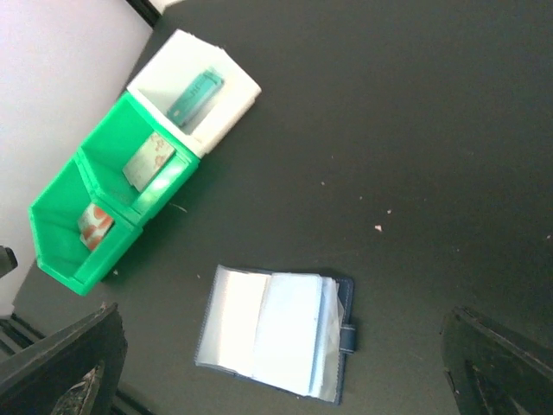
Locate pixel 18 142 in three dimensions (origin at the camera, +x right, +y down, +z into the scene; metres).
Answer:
(-0.478, -0.125, 0.627)

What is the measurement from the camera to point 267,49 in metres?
0.51

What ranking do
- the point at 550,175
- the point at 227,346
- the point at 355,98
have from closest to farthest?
the point at 550,175 → the point at 227,346 → the point at 355,98

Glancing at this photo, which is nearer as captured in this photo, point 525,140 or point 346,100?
point 525,140

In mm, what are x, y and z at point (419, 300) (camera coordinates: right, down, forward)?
(116, 73, 266)

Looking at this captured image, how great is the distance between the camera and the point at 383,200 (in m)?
0.32

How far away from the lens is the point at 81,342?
0.07 m

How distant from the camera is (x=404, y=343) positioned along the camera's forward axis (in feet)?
0.85

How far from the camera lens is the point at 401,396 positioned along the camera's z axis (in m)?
0.25

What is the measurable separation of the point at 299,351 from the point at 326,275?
7.2cm

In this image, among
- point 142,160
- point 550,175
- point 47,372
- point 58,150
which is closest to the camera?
point 47,372

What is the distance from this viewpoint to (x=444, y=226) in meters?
0.28

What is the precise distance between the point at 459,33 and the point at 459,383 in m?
0.38

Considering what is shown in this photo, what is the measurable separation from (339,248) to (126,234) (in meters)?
0.28

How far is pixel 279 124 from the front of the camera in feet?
1.40

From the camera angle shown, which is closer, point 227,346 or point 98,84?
point 227,346

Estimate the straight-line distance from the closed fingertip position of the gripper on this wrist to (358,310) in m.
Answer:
0.21

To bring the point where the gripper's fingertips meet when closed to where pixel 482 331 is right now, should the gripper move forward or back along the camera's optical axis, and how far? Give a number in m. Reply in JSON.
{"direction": "back", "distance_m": 0.019}

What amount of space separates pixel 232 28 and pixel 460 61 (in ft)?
1.29

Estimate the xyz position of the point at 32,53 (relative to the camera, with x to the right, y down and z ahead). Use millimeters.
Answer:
(-457, -295, 635)

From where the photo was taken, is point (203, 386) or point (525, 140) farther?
point (203, 386)

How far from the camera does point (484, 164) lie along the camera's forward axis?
11.10 inches

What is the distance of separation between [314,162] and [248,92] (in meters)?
0.14

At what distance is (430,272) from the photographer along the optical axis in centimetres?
27.0

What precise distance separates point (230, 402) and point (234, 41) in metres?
0.52

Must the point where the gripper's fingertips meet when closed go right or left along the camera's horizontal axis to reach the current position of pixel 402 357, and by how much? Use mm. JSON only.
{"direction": "right", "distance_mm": 96}

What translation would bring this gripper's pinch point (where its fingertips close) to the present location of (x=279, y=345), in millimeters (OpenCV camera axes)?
(3, 86, 198)
